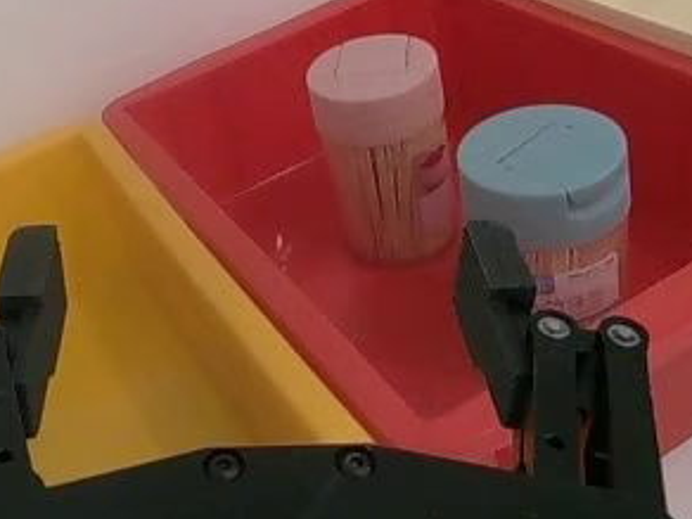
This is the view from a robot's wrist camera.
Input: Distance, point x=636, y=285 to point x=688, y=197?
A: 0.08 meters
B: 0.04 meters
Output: B: 0.04 meters
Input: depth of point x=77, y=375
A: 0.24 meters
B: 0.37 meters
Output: B: 0.37 meters
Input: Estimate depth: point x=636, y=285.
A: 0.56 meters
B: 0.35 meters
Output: B: 0.35 meters
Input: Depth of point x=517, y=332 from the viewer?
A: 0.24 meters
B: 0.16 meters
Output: B: 0.16 meters
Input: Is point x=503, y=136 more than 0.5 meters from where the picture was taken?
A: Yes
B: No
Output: B: No
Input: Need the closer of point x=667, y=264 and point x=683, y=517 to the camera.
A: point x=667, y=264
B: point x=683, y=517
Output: B: point x=683, y=517
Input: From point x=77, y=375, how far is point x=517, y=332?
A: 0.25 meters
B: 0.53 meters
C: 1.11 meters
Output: A: 0.25 meters
